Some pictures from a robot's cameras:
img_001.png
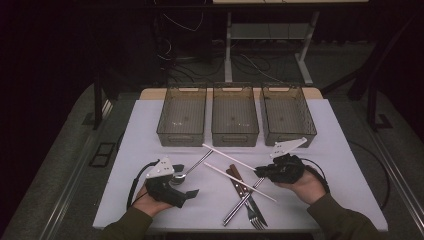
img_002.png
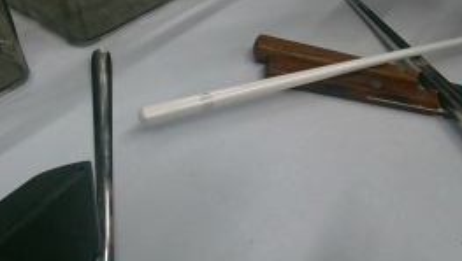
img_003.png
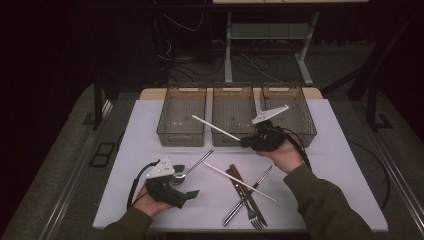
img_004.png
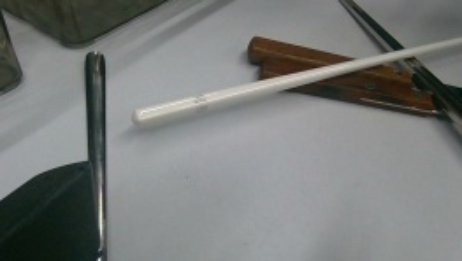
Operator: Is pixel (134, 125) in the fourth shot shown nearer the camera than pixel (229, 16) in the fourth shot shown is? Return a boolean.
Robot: True
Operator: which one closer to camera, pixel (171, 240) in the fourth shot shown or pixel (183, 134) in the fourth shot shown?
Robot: pixel (171, 240) in the fourth shot shown
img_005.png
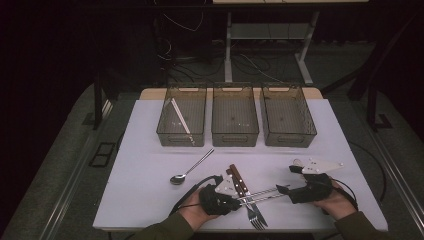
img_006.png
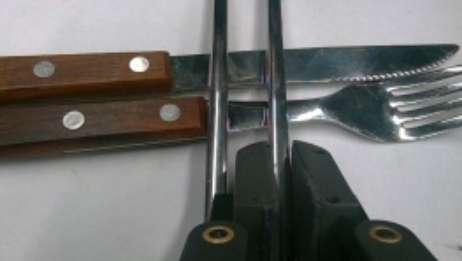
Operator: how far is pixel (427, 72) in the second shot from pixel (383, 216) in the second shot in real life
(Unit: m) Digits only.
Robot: 0.108
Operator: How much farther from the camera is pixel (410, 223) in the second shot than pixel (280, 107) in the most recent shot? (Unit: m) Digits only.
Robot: 0.054
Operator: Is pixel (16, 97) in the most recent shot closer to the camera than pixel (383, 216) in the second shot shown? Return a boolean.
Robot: True
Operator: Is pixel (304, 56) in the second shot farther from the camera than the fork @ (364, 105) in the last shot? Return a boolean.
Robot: True
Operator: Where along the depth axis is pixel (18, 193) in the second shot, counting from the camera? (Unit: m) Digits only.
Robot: 0.068
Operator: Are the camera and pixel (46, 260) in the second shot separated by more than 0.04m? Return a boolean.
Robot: True
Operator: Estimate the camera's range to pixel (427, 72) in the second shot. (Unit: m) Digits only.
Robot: 0.223
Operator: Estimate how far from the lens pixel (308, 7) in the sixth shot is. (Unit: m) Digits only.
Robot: 0.148
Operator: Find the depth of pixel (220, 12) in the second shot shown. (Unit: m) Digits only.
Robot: 0.265
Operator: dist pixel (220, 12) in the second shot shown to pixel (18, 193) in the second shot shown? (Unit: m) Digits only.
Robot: 0.219
